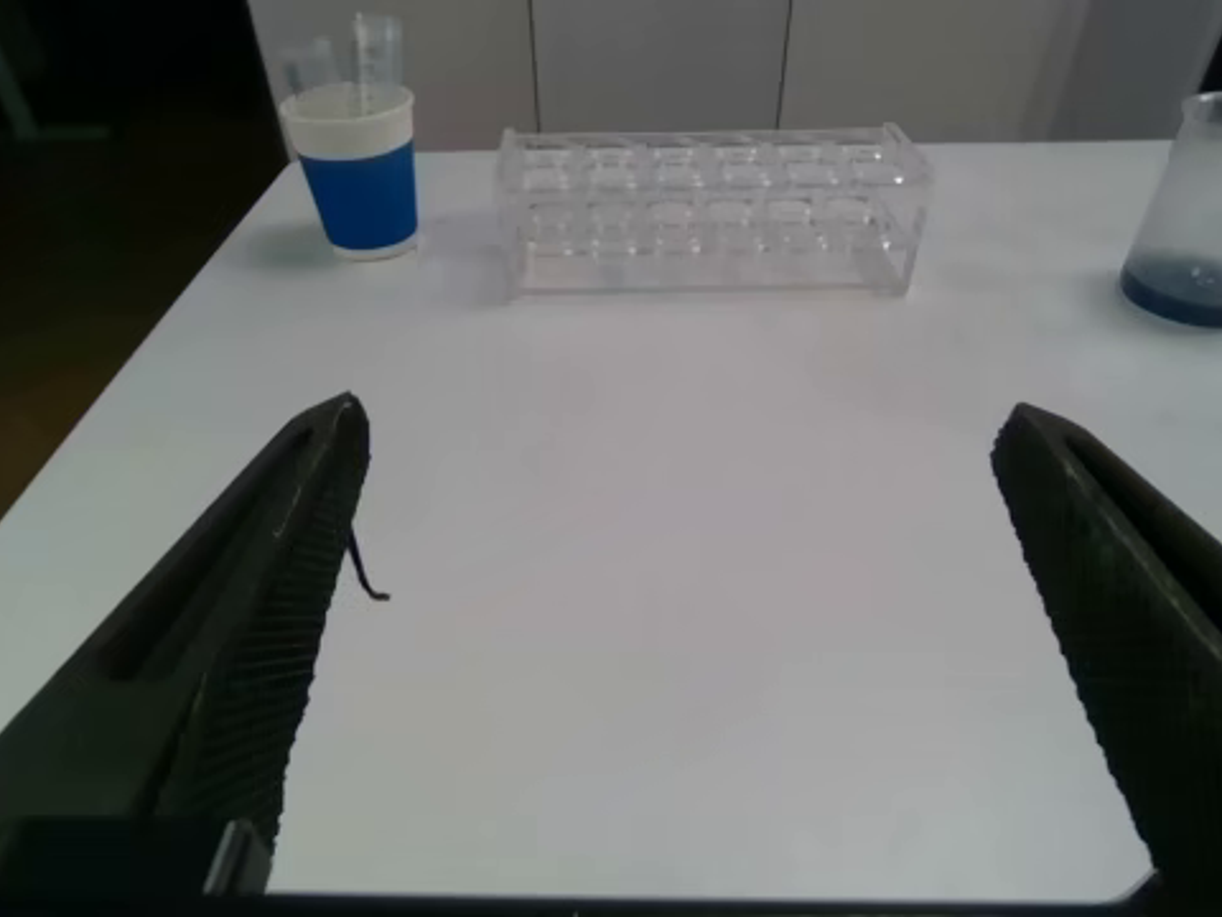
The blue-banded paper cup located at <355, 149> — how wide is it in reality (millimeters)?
About 63 mm.
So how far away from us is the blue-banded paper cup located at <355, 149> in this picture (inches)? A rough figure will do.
About 19 in.
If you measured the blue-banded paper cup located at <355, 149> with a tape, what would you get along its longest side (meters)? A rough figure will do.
About 0.10 m.
